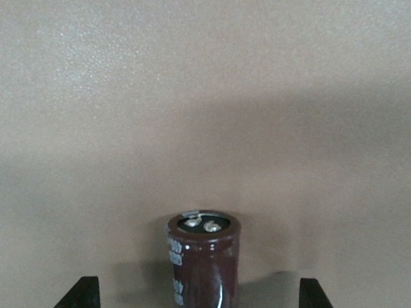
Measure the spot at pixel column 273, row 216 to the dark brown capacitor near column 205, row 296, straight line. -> That's roughly 0.04 meters.
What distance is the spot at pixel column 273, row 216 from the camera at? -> That's 0.15 meters.
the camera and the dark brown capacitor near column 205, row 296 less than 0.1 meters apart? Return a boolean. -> false
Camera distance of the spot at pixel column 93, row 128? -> Close to 0.14 meters.
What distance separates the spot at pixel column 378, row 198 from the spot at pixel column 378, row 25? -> That's roughly 0.07 meters.
